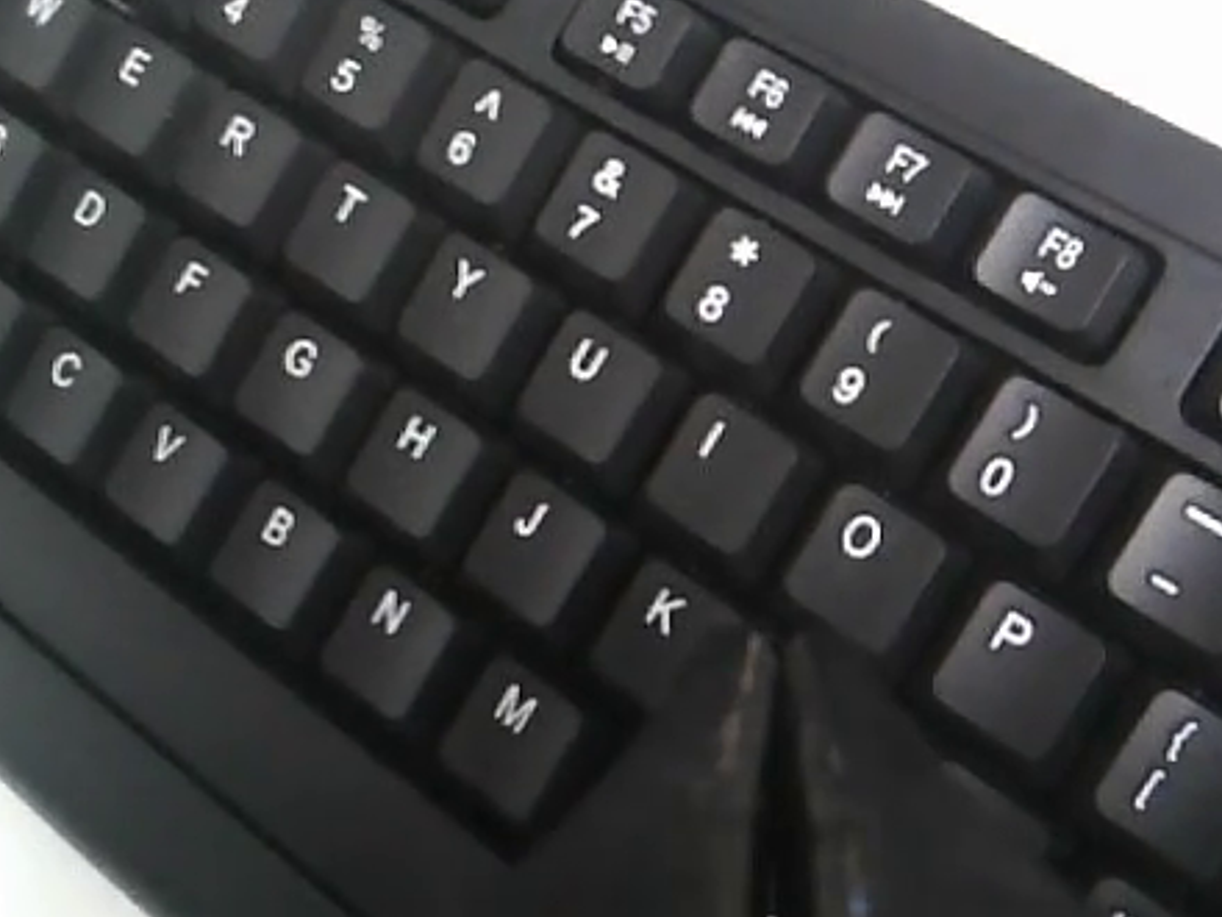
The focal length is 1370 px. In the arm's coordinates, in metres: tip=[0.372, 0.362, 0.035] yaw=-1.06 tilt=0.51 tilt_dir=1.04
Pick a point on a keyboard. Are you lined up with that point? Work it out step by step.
Keyboard: at (456, 279)
Going straight down, the gripper lands at: (837, 752)
Error right in the image ~ -0.048 m
Error up in the image ~ 0.053 m
Image right, in the arm's axes = (cos(yaw), sin(yaw)) = (cos(-1.06), sin(-1.06)) = (0.489, -0.872)
Image up, in the arm's axes = (-sin(yaw), cos(yaw)) = (0.872, 0.489)
Move = error right * image right + error up * image up = -0.048 * (0.489, -0.872) + 0.053 * (0.872, 0.489) = (0.023, 0.068) m
Target = tip + move = (0.372, 0.362) + (0.023, 0.068) = (0.395, 0.430) m
Distance to move = sqrt(0.023**2 + 0.068**2) = 0.072 m
Lined up (within 0.02 m)? 0.072 >= 0.02, so no
